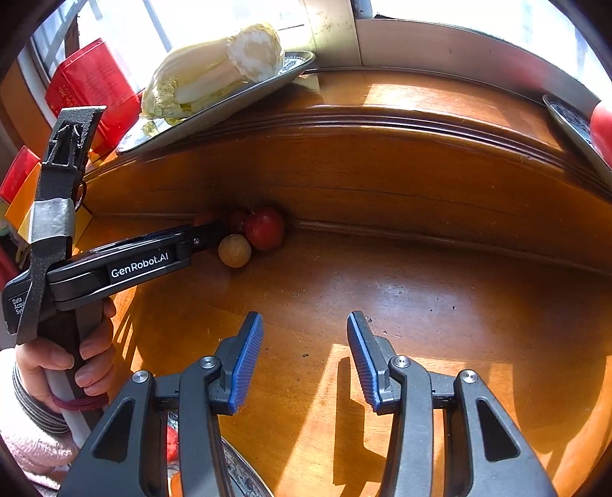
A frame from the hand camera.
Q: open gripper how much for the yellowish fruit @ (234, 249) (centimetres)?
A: 2.6 centimetres.
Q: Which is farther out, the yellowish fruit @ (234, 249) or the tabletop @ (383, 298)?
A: The yellowish fruit.
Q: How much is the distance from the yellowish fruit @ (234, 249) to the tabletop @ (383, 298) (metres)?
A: 0.112 metres.
